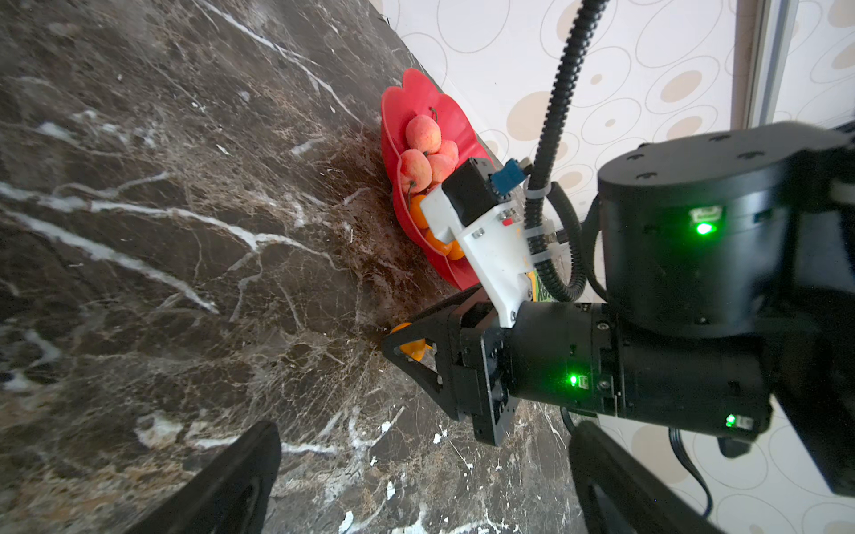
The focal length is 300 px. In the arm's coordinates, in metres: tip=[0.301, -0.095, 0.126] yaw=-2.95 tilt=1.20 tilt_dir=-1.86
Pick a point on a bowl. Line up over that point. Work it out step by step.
Bowl: pixel (398, 107)
Where the gripper would land: (256, 439)
Offset right in the image ≈ 0.048 m
Offset up in the image ≈ 0.272 m
Image right, in the arm's axes = (cos(yaw), sin(yaw)) = (cos(-2.95), sin(-2.95)) = (-0.982, -0.190)
Image up, in the arm's axes = (-sin(yaw), cos(yaw)) = (0.190, -0.982)
Move = offset right * image right + offset up * image up = 0.048 * (-0.982, -0.190) + 0.272 * (0.190, -0.982) = (0.005, -0.276) m
Goal = tip + move = (0.301, -0.095) + (0.005, -0.276) = (0.306, -0.371) m
Distance to move = sqrt(0.005^2 + (-0.276)^2) = 0.276 m
Lined up before the move (within 0.02 m)? 0.276 >= 0.02, so no
